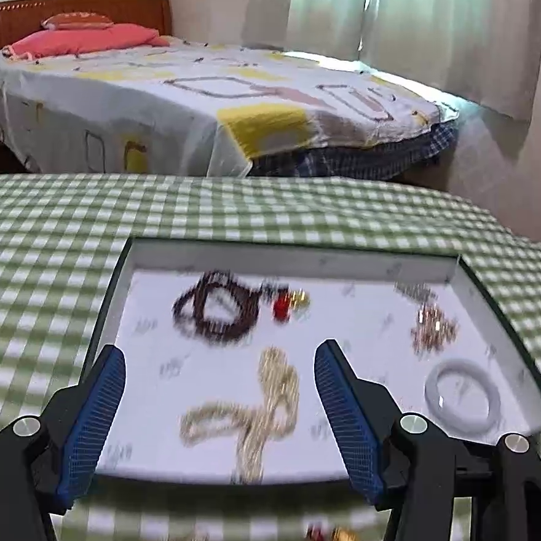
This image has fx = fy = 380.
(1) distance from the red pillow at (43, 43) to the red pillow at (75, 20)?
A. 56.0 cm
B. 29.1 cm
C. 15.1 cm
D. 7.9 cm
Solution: B
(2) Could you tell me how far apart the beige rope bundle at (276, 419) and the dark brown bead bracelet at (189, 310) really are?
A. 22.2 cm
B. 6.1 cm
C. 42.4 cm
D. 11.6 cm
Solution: D
